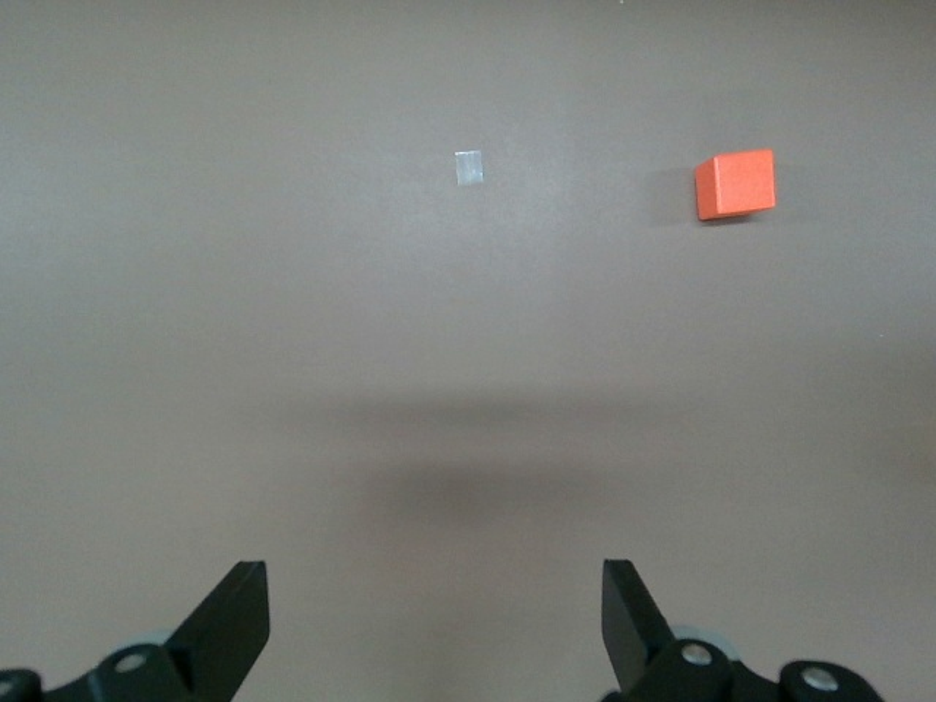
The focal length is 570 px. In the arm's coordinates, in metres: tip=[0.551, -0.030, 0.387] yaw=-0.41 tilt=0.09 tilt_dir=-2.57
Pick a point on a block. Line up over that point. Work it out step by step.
Block: at (736, 186)
Where the gripper would land: (482, 356)
Error right in the picture ≈ 0.221 m
Error up in the picture ≈ 0.151 m
Picture right, in the arm's axes = (cos(yaw), sin(yaw)) = (cos(-0.41), sin(-0.41)) = (0.917, -0.399)
Picture up, in the arm's axes = (-sin(yaw), cos(yaw)) = (0.399, 0.917)
Move = error right × picture right + error up × picture up = 0.221 × (0.917, -0.399) + 0.151 × (0.399, 0.917) = (0.263, 0.050) m
New position = tip + move = (0.551, -0.030) + (0.263, 0.050) = (0.814, 0.020) m
Length of the move = √(0.263² + 0.050²) = 0.268 m
Already lined up (within 0.02 m)? 0.268 ≥ 0.02, so no
